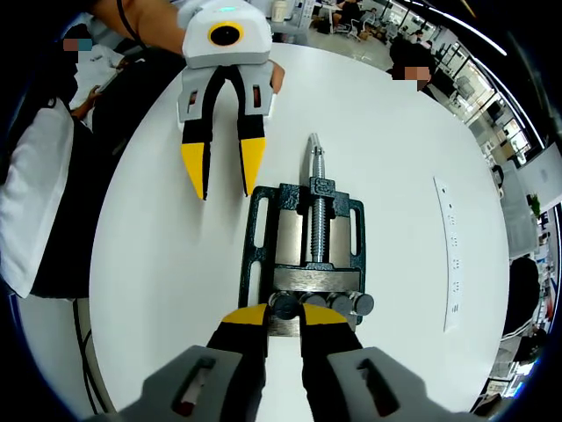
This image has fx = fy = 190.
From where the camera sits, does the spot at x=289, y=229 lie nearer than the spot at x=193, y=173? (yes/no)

No.

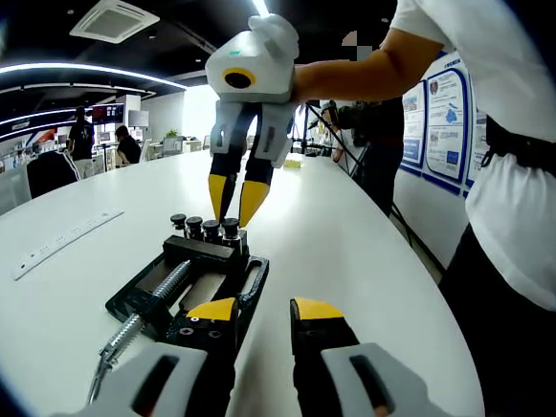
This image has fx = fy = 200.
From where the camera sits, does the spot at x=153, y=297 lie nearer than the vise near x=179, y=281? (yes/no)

Yes.

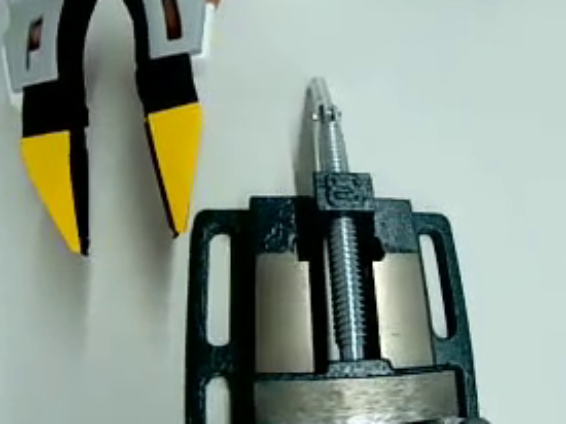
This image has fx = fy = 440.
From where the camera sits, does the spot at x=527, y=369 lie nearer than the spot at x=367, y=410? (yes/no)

No.

